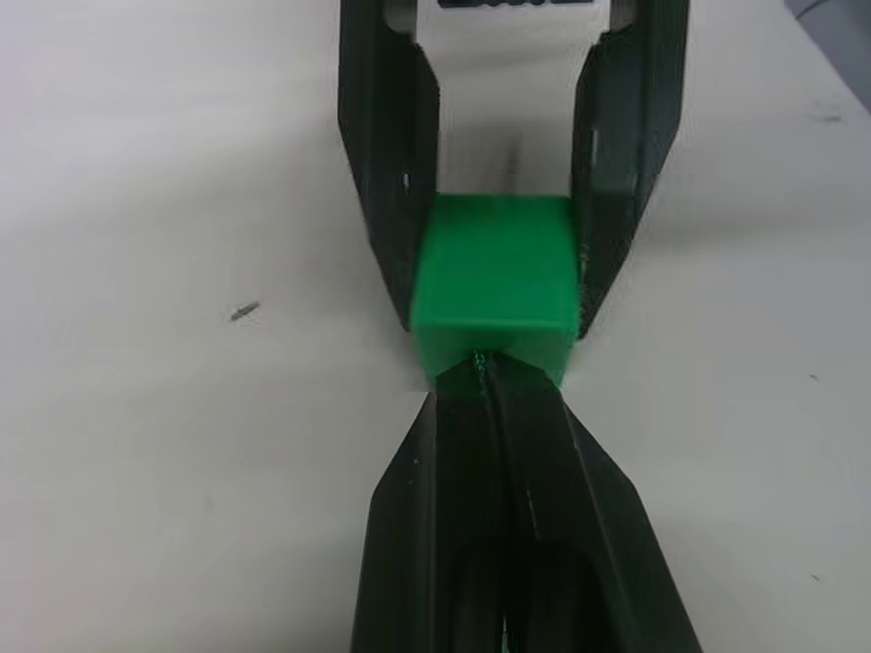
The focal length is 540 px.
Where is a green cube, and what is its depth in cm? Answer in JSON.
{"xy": [493, 279], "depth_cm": 9.2}
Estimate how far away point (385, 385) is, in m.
0.113
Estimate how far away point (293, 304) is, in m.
0.127
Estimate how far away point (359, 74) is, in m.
0.094
